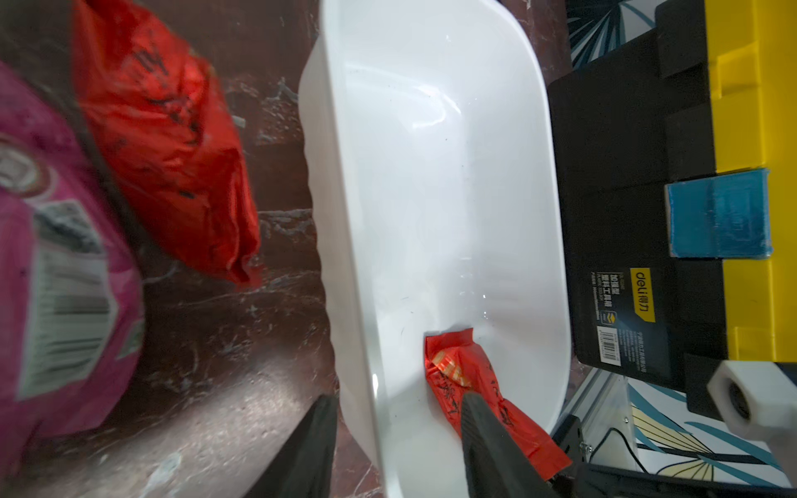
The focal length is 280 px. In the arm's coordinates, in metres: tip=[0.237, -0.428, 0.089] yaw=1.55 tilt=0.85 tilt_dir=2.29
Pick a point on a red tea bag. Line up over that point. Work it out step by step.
Red tea bag: pixel (453, 367)
Spot straight below the gripper: (385, 398)
Error right in the picture ~ 0.094 m
Error up in the picture ~ -0.021 m, ignoring height (the point only appears above the landing spot because of the viewpoint)
Picture right, in the arm's axes = (cos(yaw), sin(yaw)) = (cos(1.55), sin(1.55)) = (0.021, 1.000)
Picture up, in the arm's axes = (-sin(yaw), cos(yaw)) = (-1.000, 0.021)
Move = error right * picture right + error up * picture up = 0.094 * (0.021, 1.000) + (-0.021) * (-1.000, 0.021) = (0.023, 0.094) m
Goal = tip + move = (0.237, -0.428) + (0.023, 0.094) = (0.260, -0.334) m
Distance to move = sqrt(0.023**2 + 0.094**2) = 0.097 m
Lined up before moving (within 0.02 m)? 0.097 >= 0.02, so no
